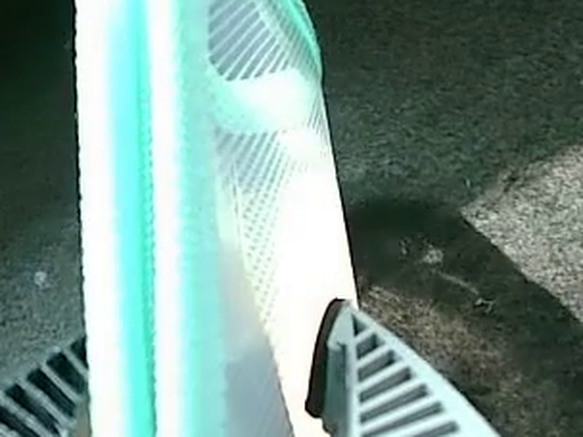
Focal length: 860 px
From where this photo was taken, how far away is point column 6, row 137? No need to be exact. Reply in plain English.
Somewhere near 11 in.
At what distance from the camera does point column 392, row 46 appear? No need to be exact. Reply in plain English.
Somewhere near 10 in.
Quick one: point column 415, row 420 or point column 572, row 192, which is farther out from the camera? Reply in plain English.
That's point column 572, row 192.
